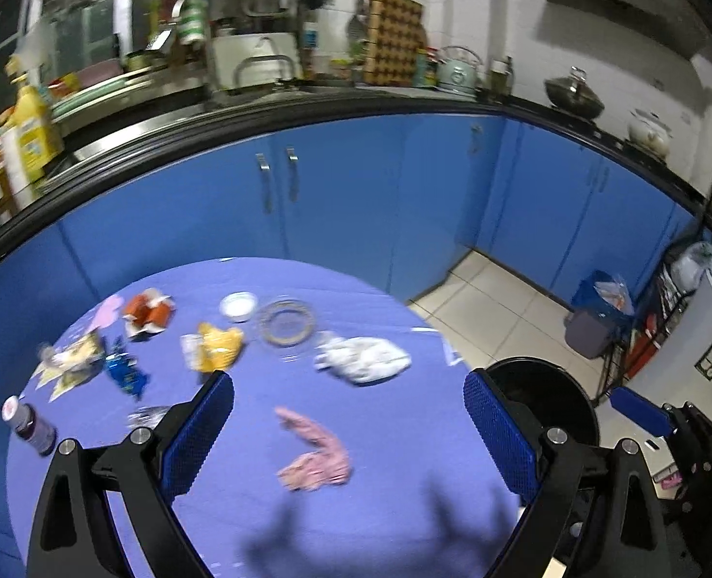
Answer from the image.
Please compare the round purple-clothed table @ (388, 507) and the white wad @ (364, 360) and say which is nearer to the camera. Answer in a sentence.

Between the round purple-clothed table @ (388, 507) and the white wad @ (364, 360), the one more in the foreground is the round purple-clothed table.

Compute the depth of the blue bag @ (587, 293) in camera coordinates. In centimetres, please. Answer in a sentence.

The picture puts the blue bag @ (587, 293) at a depth of 91.5 centimetres.

What is the distance between the camera and the pink crumpled wrapper @ (317, 454) in centimetres? Answer in a sentence.

From where the picture was taken, the pink crumpled wrapper @ (317, 454) is about 19.7 centimetres away.

Out of the blue wrapper @ (126, 370) and the orange carton @ (148, 313), which one is the farther away? Answer in a sentence.

Between the blue wrapper @ (126, 370) and the orange carton @ (148, 313), the greater distance from the camera belongs to the orange carton.

